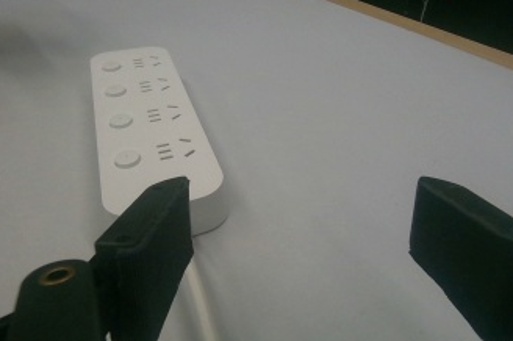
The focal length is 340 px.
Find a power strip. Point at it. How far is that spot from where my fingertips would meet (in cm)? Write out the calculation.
Where the fingertips would meet: pixel (290, 196), depth ≈ 11.2 cm
Power strip: pixel (152, 141), depth ≈ 22.0 cm
Ahead = object depth - fingertip depth = 22.0 - 11.2 = 10.8 cm
Right of the fingertips ≈ -8.1 cm
Down from the fingertips ≈ -2.9 cm
Distance = √(ahead² + right² + down²) = √(10.8² + (-8.1)² + (-2.9)²) = 13.8 cm
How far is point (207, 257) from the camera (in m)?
0.197
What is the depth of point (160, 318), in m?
0.074
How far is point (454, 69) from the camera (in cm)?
38.8
